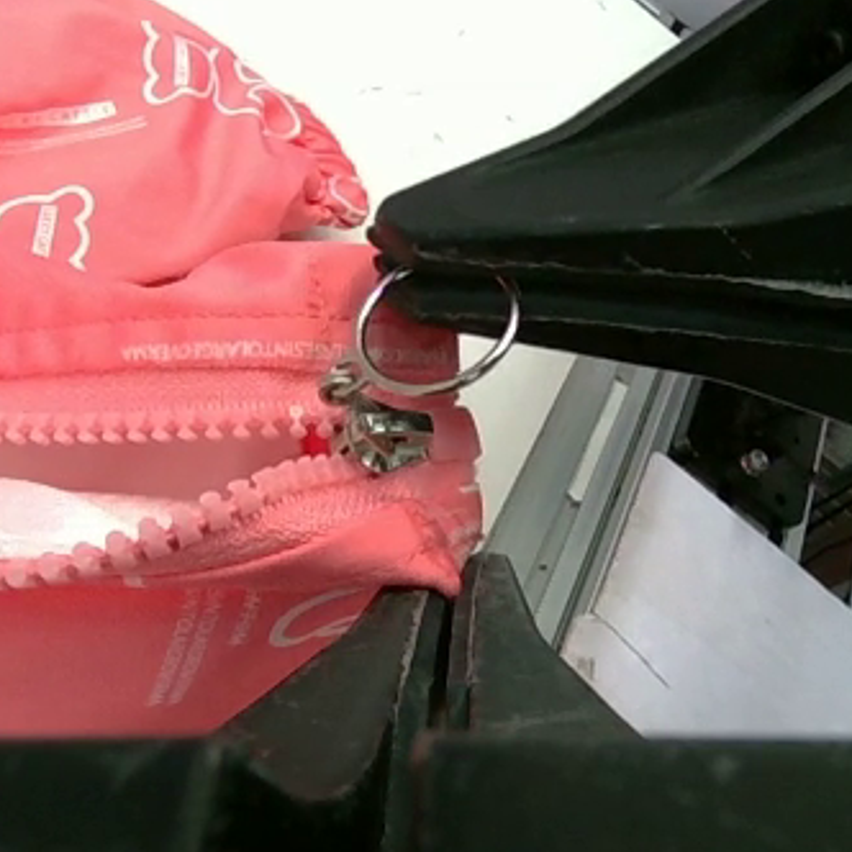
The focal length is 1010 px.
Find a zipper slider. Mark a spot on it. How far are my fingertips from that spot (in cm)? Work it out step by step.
Where the fingertips would meet: at (460, 575), depth ≈ 14.9 cm
Zipper slider: at (381, 437), depth ≈ 13.4 cm
Forward = object depth - fingertip depth = 13.4 - 14.9 = -1.5 cm
Right of the fingertips ≈ -1.0 cm
Down from the fingertips ≈ -2.0 cm
Straight-line distance = √(forward² + right² + down²) = √((-1.5)² + (-1.0)² + (-2.0)²) = 2.7 cm
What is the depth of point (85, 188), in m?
0.29
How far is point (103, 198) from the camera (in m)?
0.29
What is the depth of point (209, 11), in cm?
42.8
